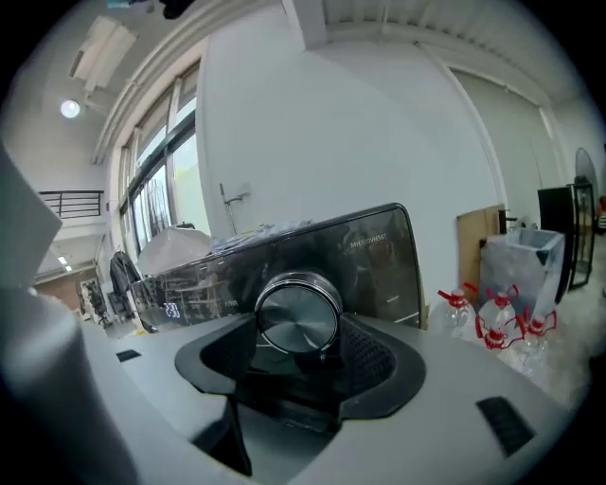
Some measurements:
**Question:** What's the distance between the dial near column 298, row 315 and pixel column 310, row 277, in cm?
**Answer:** 2.7 centimeters

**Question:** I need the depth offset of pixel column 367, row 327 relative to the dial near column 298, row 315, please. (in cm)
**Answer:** -2.5 centimeters

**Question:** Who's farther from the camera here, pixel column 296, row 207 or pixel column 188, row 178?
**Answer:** pixel column 188, row 178

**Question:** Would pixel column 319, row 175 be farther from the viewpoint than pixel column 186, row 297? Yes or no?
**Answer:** yes

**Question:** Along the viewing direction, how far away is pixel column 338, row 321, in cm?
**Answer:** 8.4 centimeters

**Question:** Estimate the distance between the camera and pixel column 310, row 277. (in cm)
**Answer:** 9.6 centimeters

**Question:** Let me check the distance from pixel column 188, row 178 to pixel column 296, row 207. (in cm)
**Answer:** 138.8 centimeters

